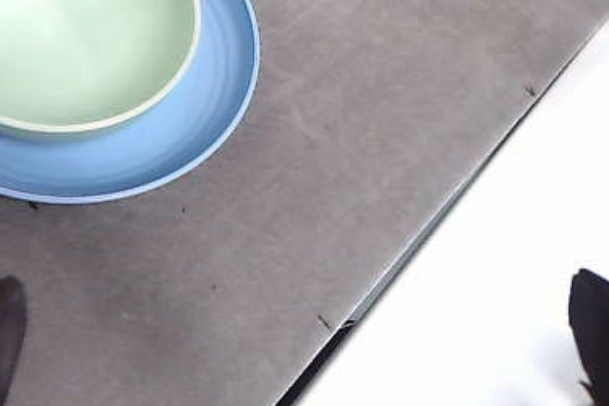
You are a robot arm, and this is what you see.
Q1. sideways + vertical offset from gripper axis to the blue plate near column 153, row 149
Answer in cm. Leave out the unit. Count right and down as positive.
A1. [-7.9, 8.2]

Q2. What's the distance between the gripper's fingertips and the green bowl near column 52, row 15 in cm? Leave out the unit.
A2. 33.0

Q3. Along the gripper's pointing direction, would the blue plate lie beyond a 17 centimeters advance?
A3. yes

